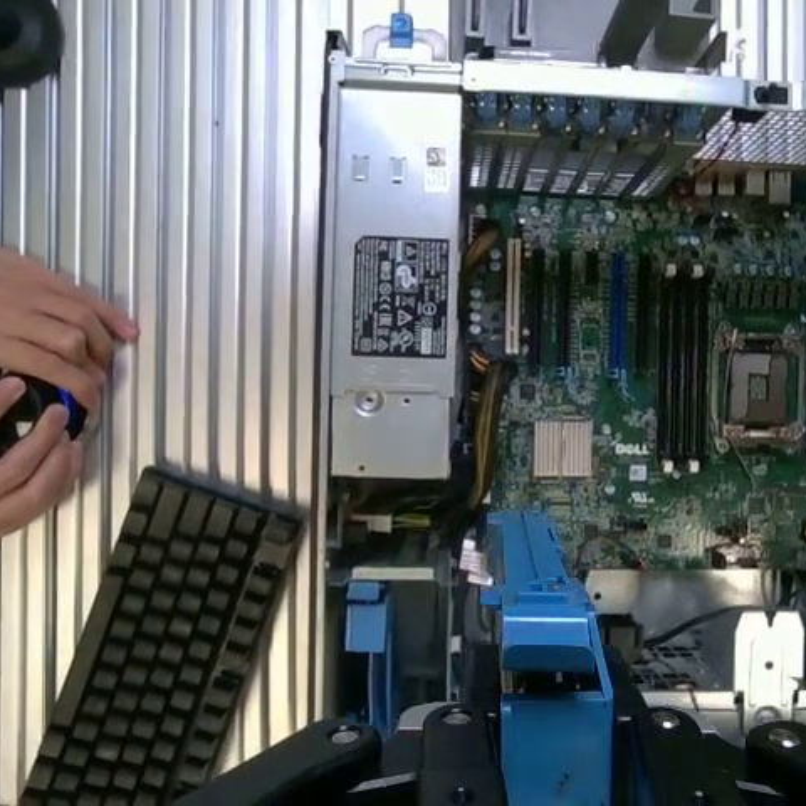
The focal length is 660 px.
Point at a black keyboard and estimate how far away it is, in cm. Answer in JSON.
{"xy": [200, 558], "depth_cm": 47.0}
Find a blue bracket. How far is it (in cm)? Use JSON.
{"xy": [551, 638], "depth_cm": 11.2}
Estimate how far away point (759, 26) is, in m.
0.540
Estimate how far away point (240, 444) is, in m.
0.508
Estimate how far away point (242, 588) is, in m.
0.476
